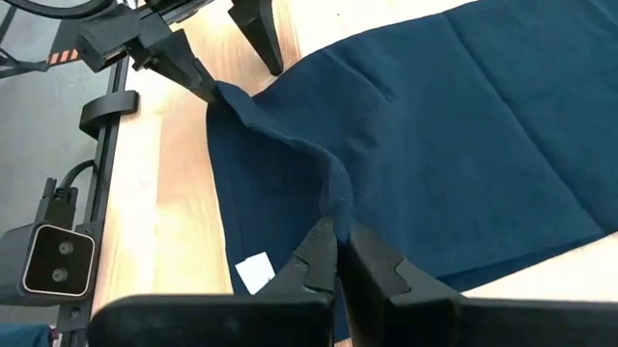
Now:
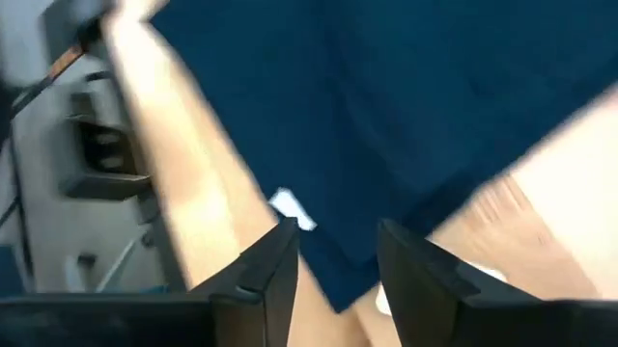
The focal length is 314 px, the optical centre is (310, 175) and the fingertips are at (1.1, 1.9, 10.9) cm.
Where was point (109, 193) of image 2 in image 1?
[41, 302]
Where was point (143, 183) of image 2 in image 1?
[80, 298]
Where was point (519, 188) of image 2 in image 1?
out of view
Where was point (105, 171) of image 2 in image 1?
[48, 288]
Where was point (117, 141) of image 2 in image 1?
[77, 250]
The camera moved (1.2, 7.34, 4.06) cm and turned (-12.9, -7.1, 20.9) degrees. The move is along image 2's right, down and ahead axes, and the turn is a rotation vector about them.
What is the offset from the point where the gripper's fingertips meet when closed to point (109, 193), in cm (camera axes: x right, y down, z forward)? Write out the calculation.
In image 1: (41, 302)
Lens distortion: small
Corrected for the turn = (41, 302) rotated by (12.9, 7.1, -20.9) degrees = (160, 286)
Shift in y = 286 - 193 = 93 px
Pixels from centre = 286 - 175 = 111 px
Depth = (focal length * move down - pixels from centre * move ahead) / shift = (314 * 7.34 - 111 * 4.06) / 93 = (2304.76 - 450.66) / 93 = 1854.1 / 93 = 19.9 cm
Right of the camera ~ -12.9 cm
Down from the camera ~ 1.1 cm
Offset = (right, down, depth) - fingertips = (-12.9, 1.1, 19.9) - (1.1, 1.9, 10.9) = (-14.0, -0.8, 9.0) cm
Is that point where the fingertips would close? no
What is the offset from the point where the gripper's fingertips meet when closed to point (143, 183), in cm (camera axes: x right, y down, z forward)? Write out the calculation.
In image 1: (80, 298)
Lens distortion: small
Corrected for the turn = (80, 298) rotated by (12.9, 7.1, -20.9) degrees = (187, 274)
Shift in y = 274 - 183 = 91 px
Pixels from centre = 274 - 175 = 99 px
Depth = (focal length * move down - pixels from centre * move ahead) / shift = (314 * 7.34 - 99 * 4.06) / 91 = (2304.76 - 401.94) / 91 = 1902.82 / 91 = 20.9 cm
Right of the camera ~ -11.3 cm
Down from the camera ~ 0.5 cm
Offset = (right, down, depth) - fingertips = (-11.3, 0.5, 20.9) - (1.1, 1.9, 10.9) = (-12.4, -1.4, 10.0) cm
Is that point where the fingertips would close? no
